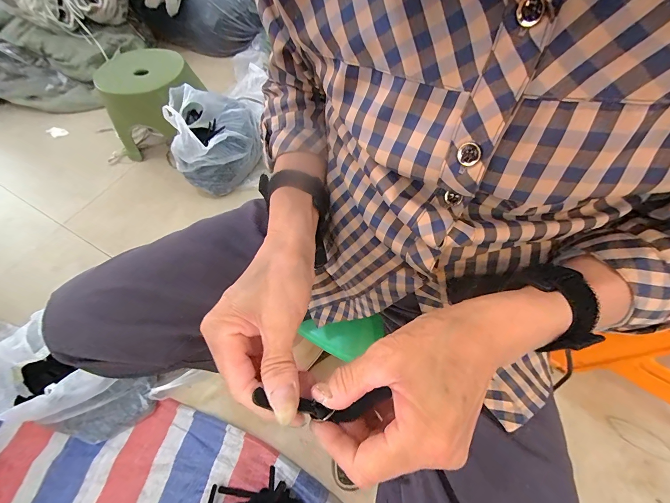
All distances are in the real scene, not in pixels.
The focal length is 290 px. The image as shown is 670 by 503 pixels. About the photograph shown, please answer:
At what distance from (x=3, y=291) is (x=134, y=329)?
79.6 cm

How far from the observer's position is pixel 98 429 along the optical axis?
0.565 m

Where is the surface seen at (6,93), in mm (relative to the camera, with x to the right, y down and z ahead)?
(-1197, -576, 1062)

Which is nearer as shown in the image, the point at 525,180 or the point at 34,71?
the point at 525,180

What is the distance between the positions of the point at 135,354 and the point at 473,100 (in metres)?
0.370

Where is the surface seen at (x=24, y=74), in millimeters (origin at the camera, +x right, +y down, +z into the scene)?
(-1146, -654, 1076)

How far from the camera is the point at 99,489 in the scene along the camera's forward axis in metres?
0.548

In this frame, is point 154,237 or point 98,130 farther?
point 98,130

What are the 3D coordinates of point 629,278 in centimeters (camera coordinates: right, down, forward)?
(19.2, 1.8, 19.0)

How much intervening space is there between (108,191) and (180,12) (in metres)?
0.829

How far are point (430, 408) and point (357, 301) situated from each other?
7.51 inches

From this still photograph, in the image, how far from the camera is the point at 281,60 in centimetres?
24.8

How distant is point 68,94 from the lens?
1.099m

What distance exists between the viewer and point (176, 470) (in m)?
0.553

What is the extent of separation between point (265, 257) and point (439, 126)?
0.444 ft

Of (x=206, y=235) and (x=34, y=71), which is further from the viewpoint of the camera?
(x=34, y=71)

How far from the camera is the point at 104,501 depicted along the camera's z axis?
524 millimetres

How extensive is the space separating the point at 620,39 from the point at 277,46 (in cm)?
22.0

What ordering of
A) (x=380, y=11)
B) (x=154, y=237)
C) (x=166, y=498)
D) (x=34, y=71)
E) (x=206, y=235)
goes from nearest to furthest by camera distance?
(x=380, y=11)
(x=206, y=235)
(x=166, y=498)
(x=154, y=237)
(x=34, y=71)

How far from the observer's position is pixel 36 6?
1003 mm

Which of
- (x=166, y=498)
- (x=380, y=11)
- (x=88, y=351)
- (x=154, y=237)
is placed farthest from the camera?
(x=154, y=237)

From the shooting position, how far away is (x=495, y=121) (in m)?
0.148

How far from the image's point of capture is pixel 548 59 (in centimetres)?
13.8
